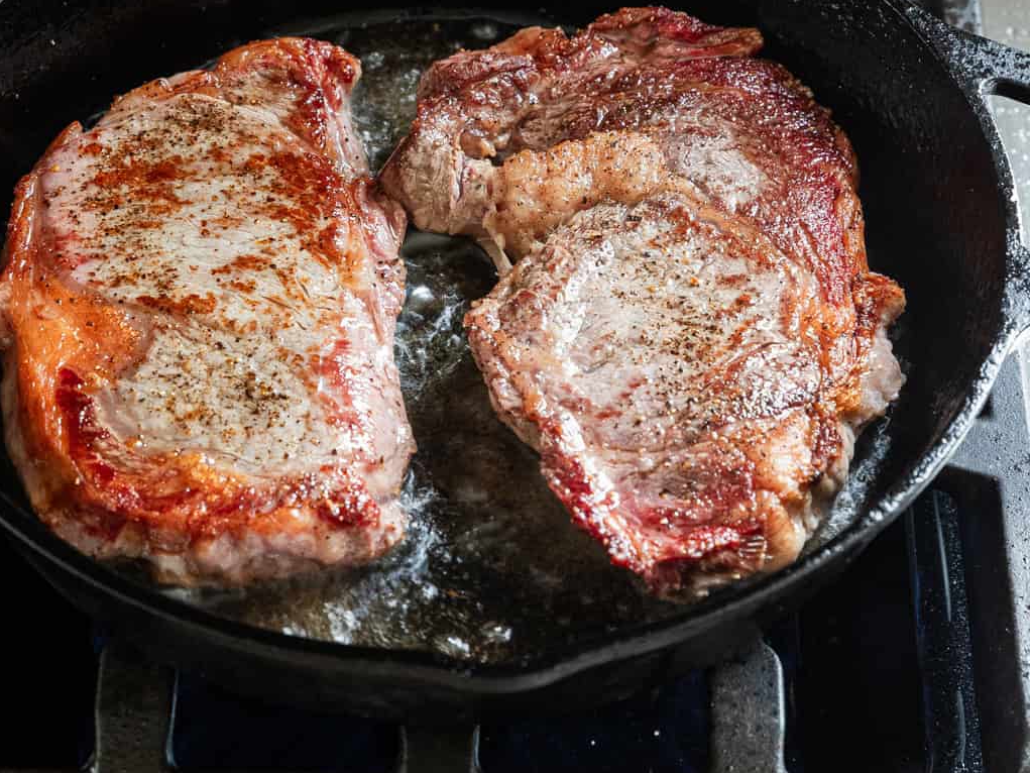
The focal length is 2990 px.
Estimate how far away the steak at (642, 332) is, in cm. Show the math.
Opposite edges: (524, 29), (789, 565)
Physical size ≈ 16.2 cm
Size in pixels = √((789 - 524)² + (565 - 29)²) = 598 px
Depth = focal length · physical size / size in pixels = 2990 · 16.2 / 598 = 81.0 cm
